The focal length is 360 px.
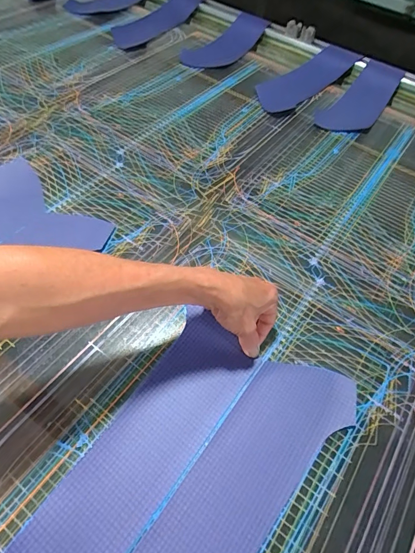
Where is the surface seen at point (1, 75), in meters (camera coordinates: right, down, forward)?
(-0.440, -0.429, 0.773)

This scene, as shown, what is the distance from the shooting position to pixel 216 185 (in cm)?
62.4

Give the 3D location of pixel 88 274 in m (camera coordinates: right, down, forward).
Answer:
(-0.101, -0.002, 0.307)

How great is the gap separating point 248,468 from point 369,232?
407 millimetres

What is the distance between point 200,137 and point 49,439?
22.02 inches

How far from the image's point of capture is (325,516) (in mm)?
360

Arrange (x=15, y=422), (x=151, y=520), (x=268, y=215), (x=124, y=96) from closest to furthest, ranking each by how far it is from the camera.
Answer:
1. (x=151, y=520)
2. (x=15, y=422)
3. (x=268, y=215)
4. (x=124, y=96)

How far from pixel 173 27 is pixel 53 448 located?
990 millimetres

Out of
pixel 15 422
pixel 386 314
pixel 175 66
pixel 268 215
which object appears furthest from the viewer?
pixel 175 66

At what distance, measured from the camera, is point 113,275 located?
12.63 inches

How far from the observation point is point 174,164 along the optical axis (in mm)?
648

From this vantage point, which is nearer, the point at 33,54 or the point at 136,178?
the point at 136,178

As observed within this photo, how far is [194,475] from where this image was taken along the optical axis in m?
0.372

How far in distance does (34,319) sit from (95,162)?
0.422 m

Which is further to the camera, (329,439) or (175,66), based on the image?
(175,66)

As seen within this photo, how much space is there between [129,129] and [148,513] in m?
0.626

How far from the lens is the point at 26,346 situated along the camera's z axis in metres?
0.438

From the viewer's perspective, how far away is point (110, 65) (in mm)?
820

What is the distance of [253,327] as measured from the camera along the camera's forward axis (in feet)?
1.336

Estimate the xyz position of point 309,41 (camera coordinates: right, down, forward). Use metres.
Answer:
(0.251, -0.577, 0.889)

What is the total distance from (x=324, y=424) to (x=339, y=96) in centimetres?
71.2

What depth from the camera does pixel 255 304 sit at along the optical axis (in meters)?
0.398
